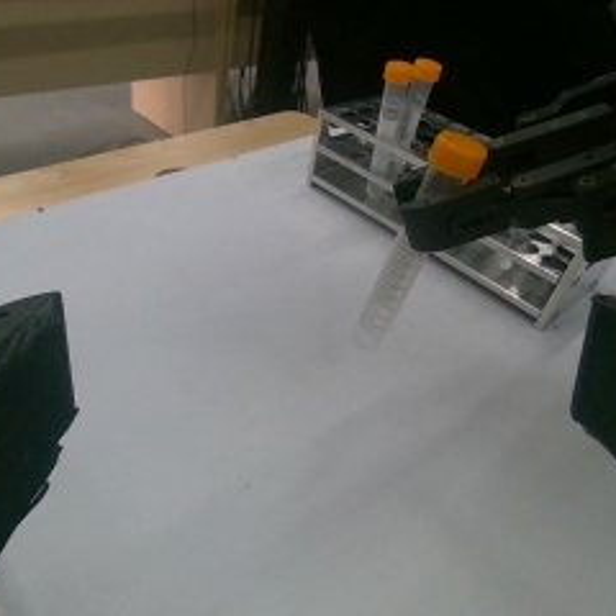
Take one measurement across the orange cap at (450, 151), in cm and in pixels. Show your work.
Actual size ≈ 2.0 cm
Opposite edges: (434, 143), (480, 166)
Apparent size = √((480 − 434)² + (166 − 143)²) = 51 px
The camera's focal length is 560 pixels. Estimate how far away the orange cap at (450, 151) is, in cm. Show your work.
Distance from the camera = focal length × actual size / apparent size = 560 × 2.0 / 51 = 22.0 cm
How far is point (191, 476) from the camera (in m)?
0.27
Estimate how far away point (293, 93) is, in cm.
156.6
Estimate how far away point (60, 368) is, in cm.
8.9
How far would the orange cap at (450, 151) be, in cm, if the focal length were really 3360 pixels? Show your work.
Distance from the camera = focal length × actual size / apparent size = 3360 × 2.0 / 51 = 131.8 cm
